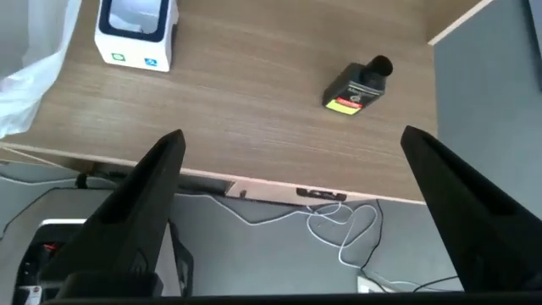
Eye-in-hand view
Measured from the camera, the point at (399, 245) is 128.7 cm away.
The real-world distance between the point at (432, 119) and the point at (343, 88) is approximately 24.8 cm.
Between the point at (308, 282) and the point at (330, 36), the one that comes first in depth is the point at (330, 36).
